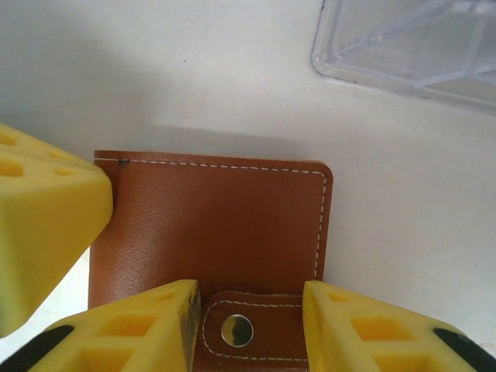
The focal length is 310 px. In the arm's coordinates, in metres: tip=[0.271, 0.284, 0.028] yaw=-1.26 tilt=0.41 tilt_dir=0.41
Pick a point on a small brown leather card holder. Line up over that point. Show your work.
Small brown leather card holder: pixel (231, 224)
Where the gripper would land: (250, 294)
Gap right in the image ≈ -0.006 m
Gap up in the image ≈ 0.022 m
Image right, in the arm's axes = (cos(yaw), sin(yaw)) = (cos(-1.26), sin(-1.26)) = (0.306, -0.952)
Image up, in the arm's axes = (-sin(yaw), cos(yaw)) = (0.952, 0.306)
Move = gap right × image right + gap up × image up = -0.006 × (0.306, -0.952) + 0.022 × (0.952, 0.306) = (0.019, 0.012) m
Target = tip + move = (0.271, 0.284) + (0.019, 0.012) = (0.290, 0.296) m
Distance to move = √(0.019² + 0.012²) = 0.022 m
Already lined up (within 0.02 m)? 0.022 ≥ 0.02, so no
